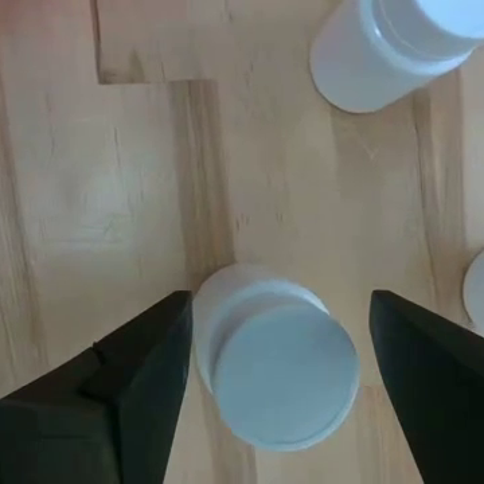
the white pill bottle at (273, 356) separation from fingertips: 16 millimetres
